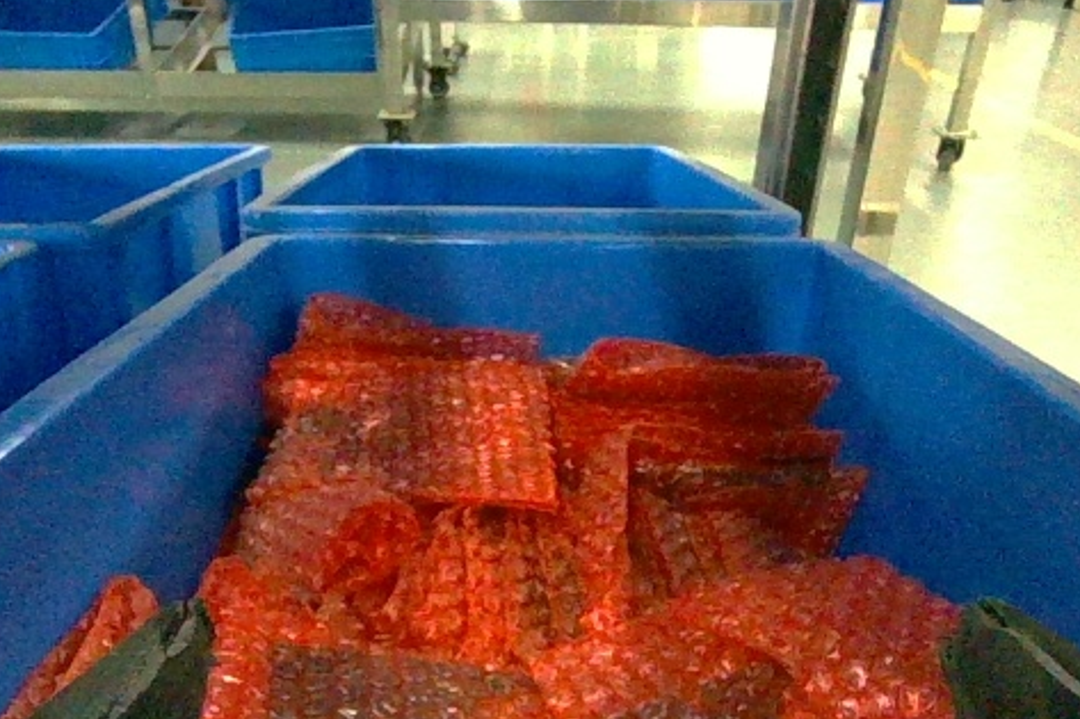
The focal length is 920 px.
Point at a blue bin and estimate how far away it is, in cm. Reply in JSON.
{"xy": [371, 190], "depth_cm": 95.2}
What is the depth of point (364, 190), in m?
0.934
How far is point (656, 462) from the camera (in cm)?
45.0
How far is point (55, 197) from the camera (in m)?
1.007
